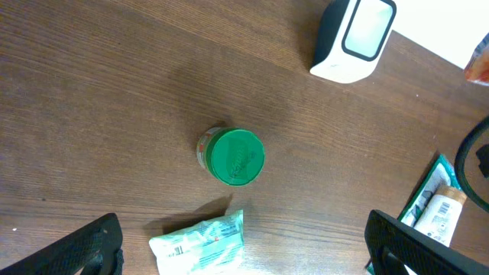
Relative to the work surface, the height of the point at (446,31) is 5.2 cm.
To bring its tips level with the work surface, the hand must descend 25.7 cm.
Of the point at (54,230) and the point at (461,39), the point at (54,230) is lower.
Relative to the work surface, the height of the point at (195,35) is 0.0 cm.
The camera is 34.2 cm above the work surface.
